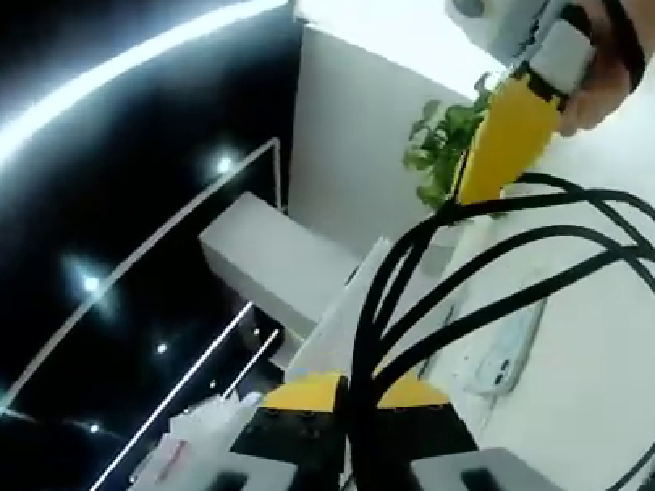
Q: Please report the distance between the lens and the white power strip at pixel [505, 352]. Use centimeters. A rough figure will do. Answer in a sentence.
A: Looking through the camera, the white power strip at pixel [505, 352] is about 34 centimeters away.
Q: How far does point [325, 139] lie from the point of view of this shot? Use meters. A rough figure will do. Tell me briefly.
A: Point [325, 139] sits 3.51 meters from the camera.
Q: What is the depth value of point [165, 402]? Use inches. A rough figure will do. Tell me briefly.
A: Point [165, 402] appears at a camera distance of 180 inches.
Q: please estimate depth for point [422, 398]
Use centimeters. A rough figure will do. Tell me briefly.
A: The z-distance from the camera to point [422, 398] is 9 centimeters.
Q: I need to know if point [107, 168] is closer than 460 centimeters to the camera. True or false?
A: True.
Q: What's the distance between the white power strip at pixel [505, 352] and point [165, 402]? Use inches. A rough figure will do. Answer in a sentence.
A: A string stretched from the white power strip at pixel [505, 352] to point [165, 402] would measure 221 inches.
